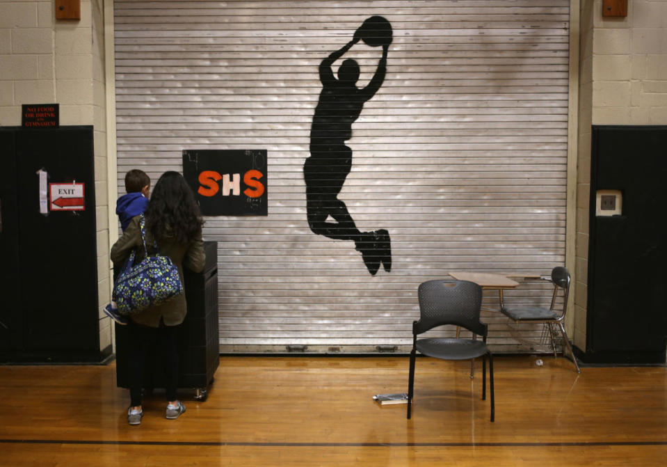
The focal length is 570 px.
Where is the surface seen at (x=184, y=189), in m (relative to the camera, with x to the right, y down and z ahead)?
(-1.03, -0.30, 3.98)

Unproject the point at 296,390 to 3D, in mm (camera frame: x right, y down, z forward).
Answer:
(-306, 1299, 4766)

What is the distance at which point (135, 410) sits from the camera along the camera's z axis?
4.09 m

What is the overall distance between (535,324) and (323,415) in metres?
2.59

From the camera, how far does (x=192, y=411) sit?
4305 millimetres

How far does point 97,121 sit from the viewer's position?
5.38m

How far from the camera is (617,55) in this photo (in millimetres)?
5238

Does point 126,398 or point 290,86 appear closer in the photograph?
point 126,398

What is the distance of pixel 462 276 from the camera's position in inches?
209

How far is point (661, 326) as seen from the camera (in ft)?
17.3

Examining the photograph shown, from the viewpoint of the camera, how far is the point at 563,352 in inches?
222

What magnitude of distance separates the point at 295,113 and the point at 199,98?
934 millimetres

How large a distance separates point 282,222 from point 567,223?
2782mm

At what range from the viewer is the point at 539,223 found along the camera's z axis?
18.5ft

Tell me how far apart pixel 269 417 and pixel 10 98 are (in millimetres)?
3764

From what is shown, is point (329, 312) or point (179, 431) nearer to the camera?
point (179, 431)

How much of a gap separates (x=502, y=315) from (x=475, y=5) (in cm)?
301

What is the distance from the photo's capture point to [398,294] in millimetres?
5672

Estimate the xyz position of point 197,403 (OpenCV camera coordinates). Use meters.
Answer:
(-1.06, 1.32, 4.45)

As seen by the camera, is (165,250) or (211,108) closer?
(165,250)

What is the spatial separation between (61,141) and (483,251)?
4120 millimetres
